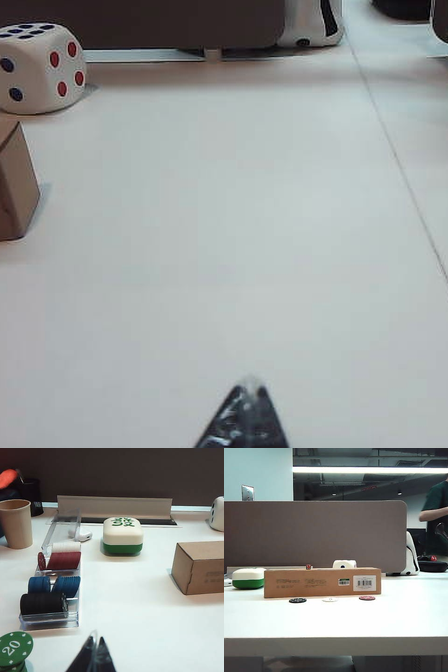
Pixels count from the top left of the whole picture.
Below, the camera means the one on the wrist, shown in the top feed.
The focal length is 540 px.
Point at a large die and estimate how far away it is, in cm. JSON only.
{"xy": [31, 67], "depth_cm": 56.4}
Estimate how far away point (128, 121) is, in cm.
57.9
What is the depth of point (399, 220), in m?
0.41
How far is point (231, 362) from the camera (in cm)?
29.2
